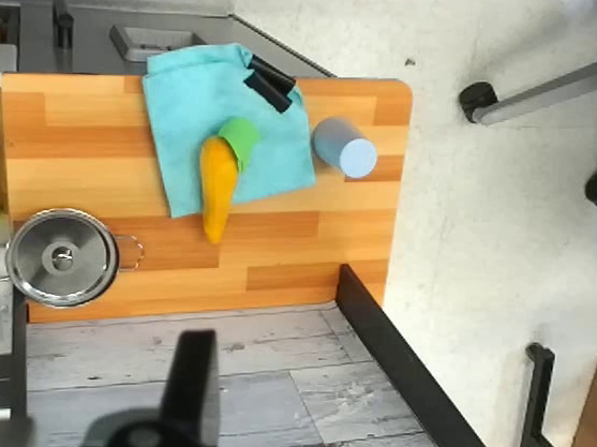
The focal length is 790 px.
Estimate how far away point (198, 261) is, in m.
0.756
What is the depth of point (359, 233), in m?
0.792
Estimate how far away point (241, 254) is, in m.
0.766
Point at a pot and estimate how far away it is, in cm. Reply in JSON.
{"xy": [60, 255], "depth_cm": 69.1}
